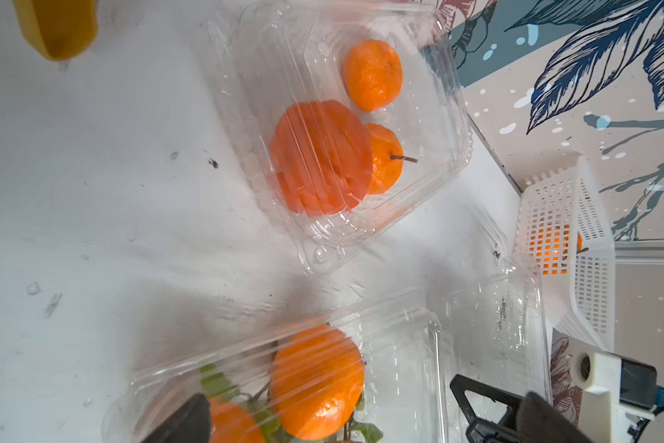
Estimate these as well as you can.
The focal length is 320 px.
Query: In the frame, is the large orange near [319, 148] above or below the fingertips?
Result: above
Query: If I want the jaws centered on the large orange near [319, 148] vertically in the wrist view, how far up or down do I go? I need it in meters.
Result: up 0.041 metres
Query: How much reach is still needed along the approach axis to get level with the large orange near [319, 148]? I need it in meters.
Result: 0.136 metres
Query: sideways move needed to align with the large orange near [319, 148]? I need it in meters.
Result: left 0.027 metres
